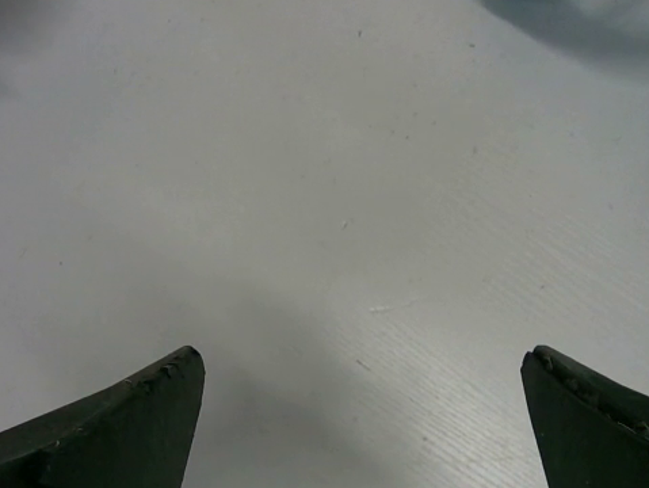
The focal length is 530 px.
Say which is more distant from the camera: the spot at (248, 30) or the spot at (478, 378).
the spot at (248, 30)
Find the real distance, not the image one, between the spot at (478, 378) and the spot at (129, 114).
26.0 centimetres
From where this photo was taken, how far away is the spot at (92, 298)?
30.7 centimetres
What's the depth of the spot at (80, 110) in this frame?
33.9 centimetres
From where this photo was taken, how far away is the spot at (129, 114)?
33.8 centimetres
